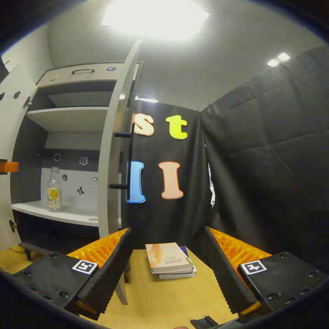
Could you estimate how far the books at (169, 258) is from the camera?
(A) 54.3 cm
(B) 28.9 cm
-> (A) 54.3 cm
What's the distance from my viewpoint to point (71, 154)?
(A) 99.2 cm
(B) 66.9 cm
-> (B) 66.9 cm
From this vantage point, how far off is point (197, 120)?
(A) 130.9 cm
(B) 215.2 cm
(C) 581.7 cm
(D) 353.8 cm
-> (A) 130.9 cm
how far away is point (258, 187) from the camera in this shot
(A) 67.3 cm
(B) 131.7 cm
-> (A) 67.3 cm
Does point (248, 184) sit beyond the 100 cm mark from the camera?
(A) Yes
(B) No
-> (B) No
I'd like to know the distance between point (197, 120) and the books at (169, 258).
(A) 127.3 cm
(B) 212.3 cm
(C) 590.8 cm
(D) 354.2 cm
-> (A) 127.3 cm
